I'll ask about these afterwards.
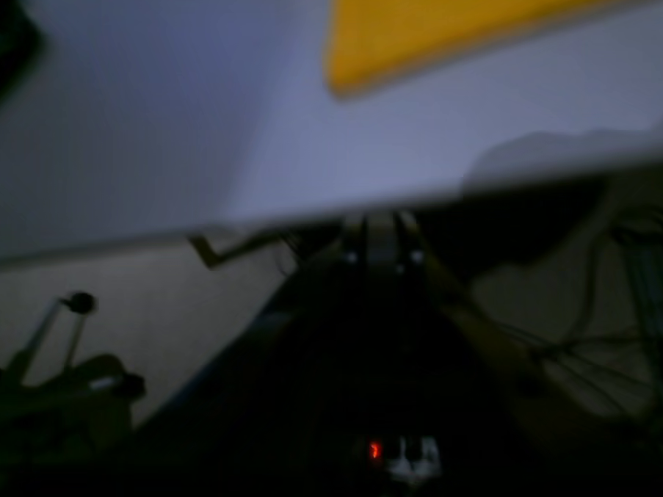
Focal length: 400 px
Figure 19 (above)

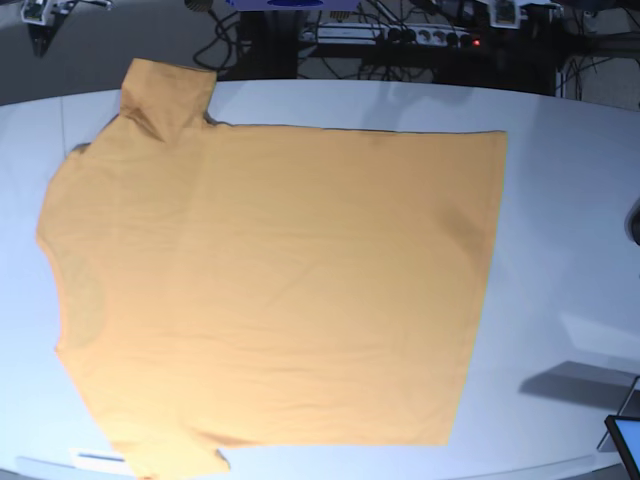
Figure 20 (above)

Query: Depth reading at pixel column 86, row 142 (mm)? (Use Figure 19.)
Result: 313 mm
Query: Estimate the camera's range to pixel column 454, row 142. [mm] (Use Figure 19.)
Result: 168 mm
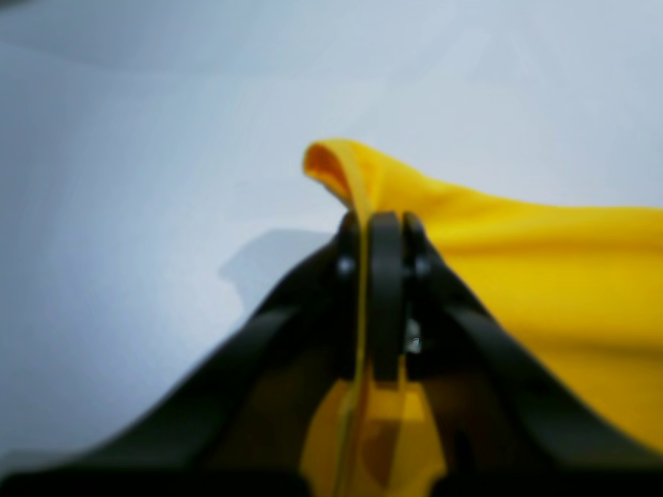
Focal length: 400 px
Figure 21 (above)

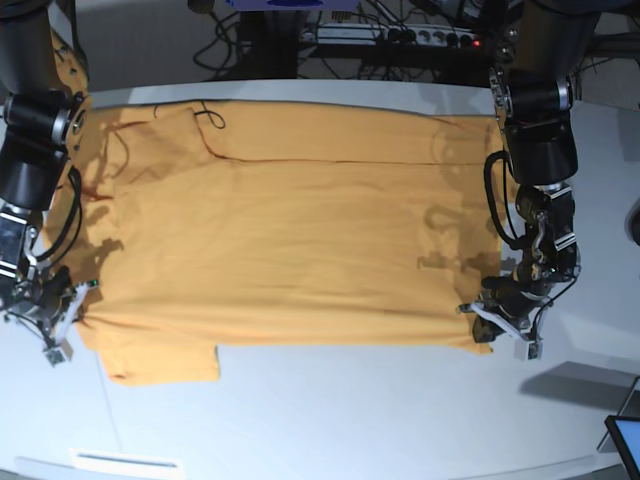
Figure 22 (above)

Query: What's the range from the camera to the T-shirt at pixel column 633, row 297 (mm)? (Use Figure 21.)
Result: 148 mm
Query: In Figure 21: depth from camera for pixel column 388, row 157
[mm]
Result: 172 mm
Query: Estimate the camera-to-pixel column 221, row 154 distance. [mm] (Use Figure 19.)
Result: 240 mm
